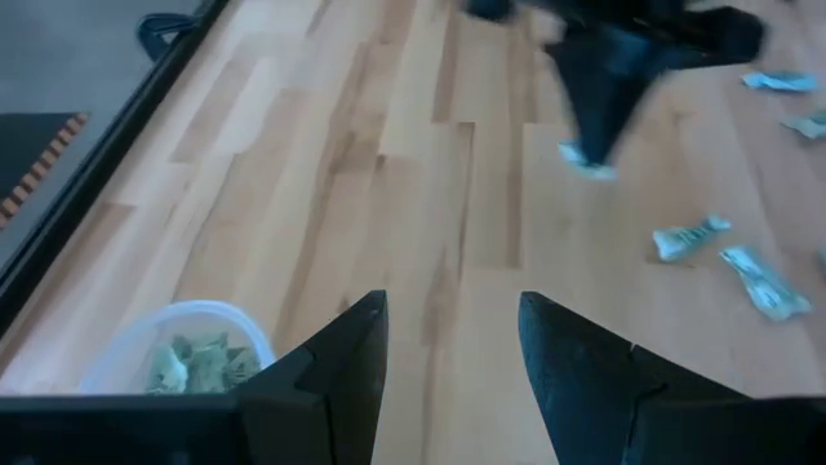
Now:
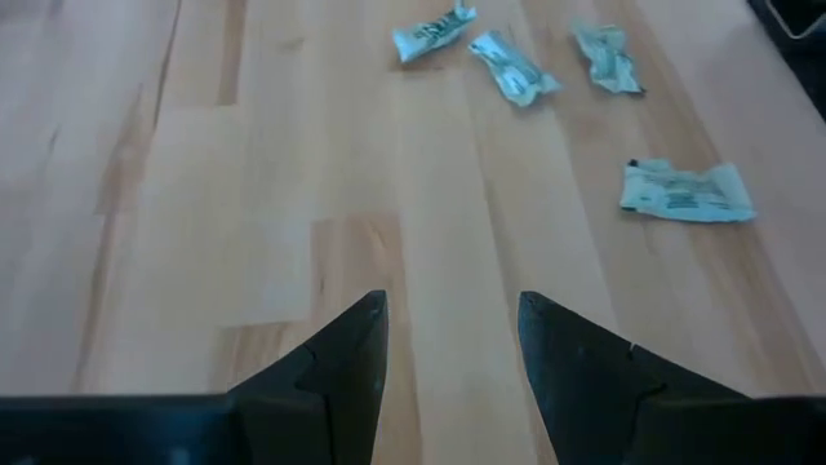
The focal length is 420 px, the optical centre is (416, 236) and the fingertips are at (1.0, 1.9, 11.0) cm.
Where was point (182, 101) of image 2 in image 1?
[480, 261]
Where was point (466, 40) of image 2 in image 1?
[717, 245]
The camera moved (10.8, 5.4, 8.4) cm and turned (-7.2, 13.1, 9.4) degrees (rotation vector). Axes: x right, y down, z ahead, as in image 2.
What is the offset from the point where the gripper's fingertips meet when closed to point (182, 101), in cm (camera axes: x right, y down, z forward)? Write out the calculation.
Match in image 1: (480, 261)
Lens distortion: small
Without the rotation = (480, 261) rotated by (7.2, -13.1, -9.4) degrees = (383, 205)
Parallax in x = 383 - 182 = 201 px
Pixels from centre = 383 - 416 = -33 px
Depth = (focal length * move right - pixels from centre * move ahead) / parallax = (420 * 10.8 - (-33) * 8.4) / 201 = (4536 - (-277.2)) / 201 = 4813.2 / 201 = 23.9 cm
Right of the camera: about -13.4 cm
Down from the camera: about -7.8 cm
From the fingertips = (right, down, depth) - fingertips = (-13.4, -7.8, 23.9) - (1.0, 1.9, 11.0) = (-14.4, -9.7, 12.9) cm
Would the fingertips close on that exact spot? no
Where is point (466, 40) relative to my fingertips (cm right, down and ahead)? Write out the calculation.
Match in image 1: (717, 245)
Lens distortion: small
Without the rotation = (717, 245) rotated by (7.2, -13.1, -9.4) degrees = (587, 157)
Parallax in x = 587 - 466 = 121 px
Pixels from centre = 587 - 416 = 171 px
Depth = (focal length * move right - pixels from centre * move ahead) / parallax = (420 * 10.8 - 171 * 8.4) / 121 = (4536 - 1436.4) / 121 = 3099.6 / 121 = 25.6 cm
Right of the camera = (x - centre x) * depth / focal length = (466 - 416) * 25.6 / 420 = 3.0 cm
Down from the camera = (y - centre y) * depth / focal length = (40 - 236) * 25.6 / 420 = -11.9 cm
From the fingertips = (right, down, depth) - fingertips = (3.0, -11.9, 25.6) - (1.0, 1.9, 11.0) = (2.0, -13.8, 14.6) cm
Would the fingertips close on that exact spot? no
